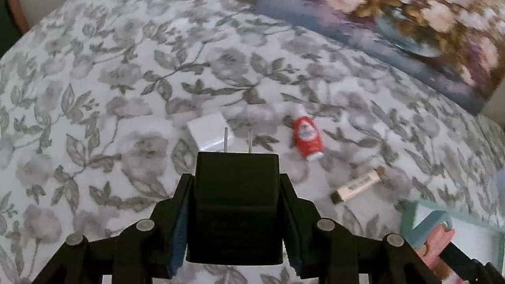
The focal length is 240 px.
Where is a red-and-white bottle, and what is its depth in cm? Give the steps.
Pixel: (308, 138)
Endpoints: (294, 136), (317, 128)
Size in the image = √((317 - 294)² + (136 - 128)²) = 24 px
Physical size ≈ 3.0 cm
Distance from the camera = focal length · physical size / size in the image = 240 · 3.0 / 24 = 30.0 cm
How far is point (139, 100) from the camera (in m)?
0.313
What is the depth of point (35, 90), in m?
0.311
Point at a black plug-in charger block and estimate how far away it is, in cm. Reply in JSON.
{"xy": [234, 226], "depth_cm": 9.0}
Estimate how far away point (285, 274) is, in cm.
20.4
